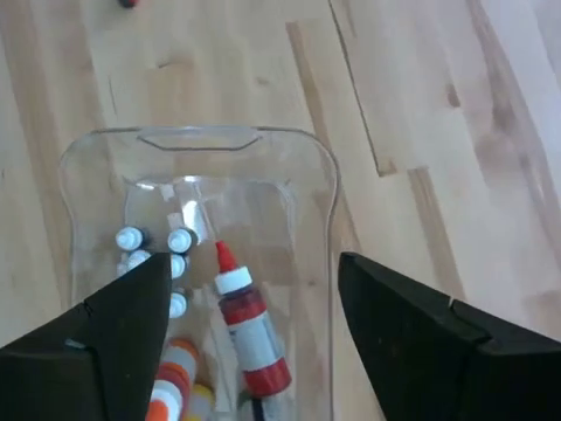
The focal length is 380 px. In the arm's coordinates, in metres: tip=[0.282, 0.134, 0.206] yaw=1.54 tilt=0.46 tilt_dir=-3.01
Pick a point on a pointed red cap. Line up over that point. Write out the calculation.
Pointed red cap: at (227, 263)
Spot straight below the gripper: (260, 254)
Gap right in the image ≈ -0.026 m
Gap up in the image ≈ -0.006 m
Image right, in the arm's axes = (cos(yaw), sin(yaw)) = (cos(1.54), sin(1.54)) = (0.031, 1.000)
Image up, in the arm's axes = (-sin(yaw), cos(yaw)) = (-1.000, 0.031)
Move = gap right × image right + gap up × image up = -0.026 × (0.031, 1.000) + (-0.006) × (-1.000, 0.031) = (0.005, -0.026) m
New position = tip + move = (0.282, 0.134) + (0.005, -0.026) = (0.287, 0.108) m
Distance to move = √(0.005² + (-0.026)²) = 0.026 m
Lined up before the move (within 0.02 m)? 0.026 ≥ 0.02, so no
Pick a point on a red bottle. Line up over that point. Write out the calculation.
Red bottle: at (243, 308)
Spot straight below the gripper: (260, 254)
Gap right in the image ≈ -0.013 m
Gap up in the image ≈ -0.038 m
Image right, in the arm's axes = (cos(yaw), sin(yaw)) = (cos(1.54), sin(1.54)) = (0.031, 1.000)
Image up, in the arm's axes = (-sin(yaw), cos(yaw)) = (-1.000, 0.031)
Move = gap right × image right + gap up × image up = -0.013 × (0.031, 1.000) + (-0.038) × (-1.000, 0.031) = (0.038, -0.014) m
New position = tip + move = (0.282, 0.134) + (0.038, -0.014) = (0.320, 0.120) m
Distance to move = √(0.038² + (-0.014)²) = 0.040 m
Lined up before the move (within 0.02 m)? 0.040 ≥ 0.02, so no
